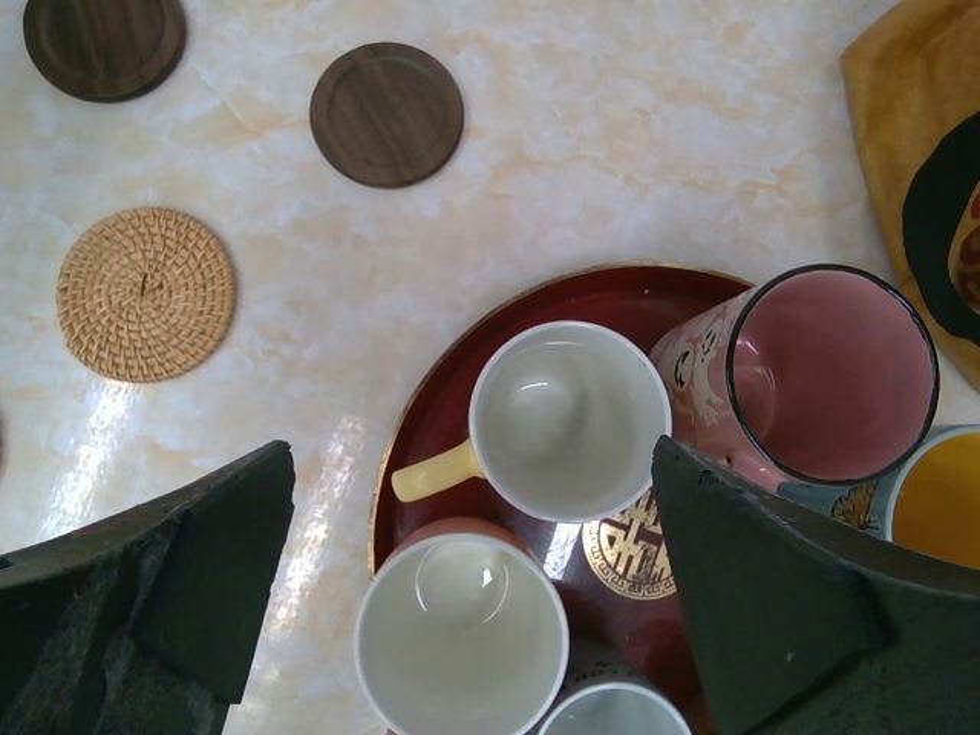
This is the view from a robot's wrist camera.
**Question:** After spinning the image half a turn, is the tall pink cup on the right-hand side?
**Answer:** No

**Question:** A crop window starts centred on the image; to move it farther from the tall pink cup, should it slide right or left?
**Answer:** Left

